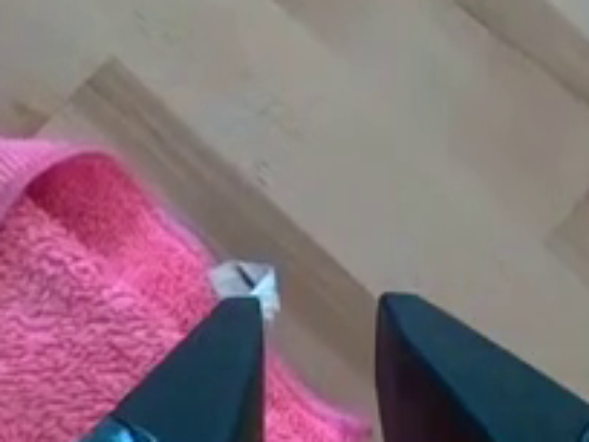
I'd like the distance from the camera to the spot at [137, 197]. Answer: about 264 mm
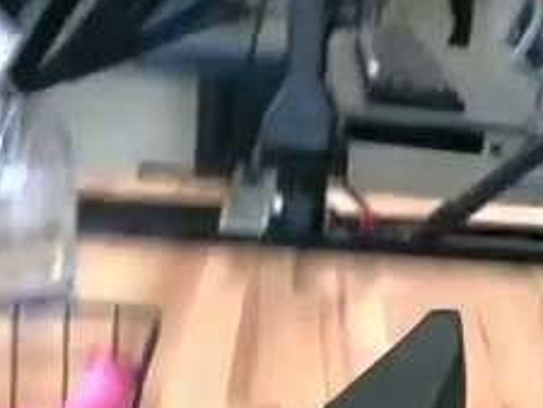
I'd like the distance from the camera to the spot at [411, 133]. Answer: about 1232 mm
